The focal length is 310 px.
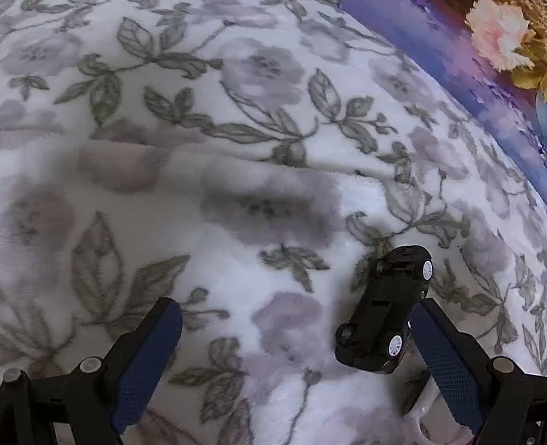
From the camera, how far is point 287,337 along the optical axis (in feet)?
0.469

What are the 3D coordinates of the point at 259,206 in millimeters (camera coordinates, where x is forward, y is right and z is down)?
(162, -8, -8)

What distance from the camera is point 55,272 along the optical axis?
118 mm

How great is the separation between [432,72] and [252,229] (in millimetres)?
269

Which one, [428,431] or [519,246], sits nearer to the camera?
[428,431]

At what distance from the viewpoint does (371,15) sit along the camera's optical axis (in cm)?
26.2

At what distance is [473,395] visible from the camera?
5.9 centimetres

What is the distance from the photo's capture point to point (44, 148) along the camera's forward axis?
13.2 cm

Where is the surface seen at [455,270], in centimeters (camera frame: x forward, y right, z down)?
(18.8, 12.8, 3.5)

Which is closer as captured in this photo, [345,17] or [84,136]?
[84,136]

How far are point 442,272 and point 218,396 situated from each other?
0.523 feet

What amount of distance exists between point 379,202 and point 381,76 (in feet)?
0.455

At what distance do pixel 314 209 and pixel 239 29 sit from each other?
0.160m

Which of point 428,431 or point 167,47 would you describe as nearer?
point 428,431

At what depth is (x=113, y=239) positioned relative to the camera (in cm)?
13.3

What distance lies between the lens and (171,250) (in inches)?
5.55

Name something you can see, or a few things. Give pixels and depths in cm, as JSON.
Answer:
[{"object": "floral blanket", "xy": [145, 123], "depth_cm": 15.9}, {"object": "small black toy car", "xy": [384, 314], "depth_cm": 13.6}]

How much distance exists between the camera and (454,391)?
2.74 inches
